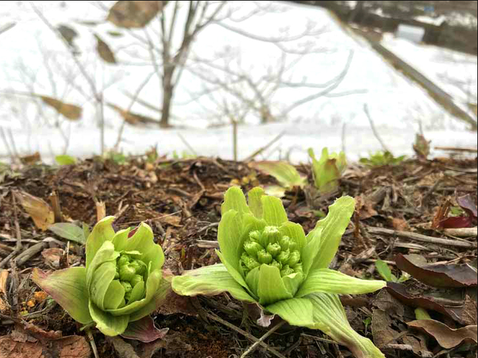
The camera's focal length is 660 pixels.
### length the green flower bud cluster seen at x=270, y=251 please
Estimated 1.3 in.

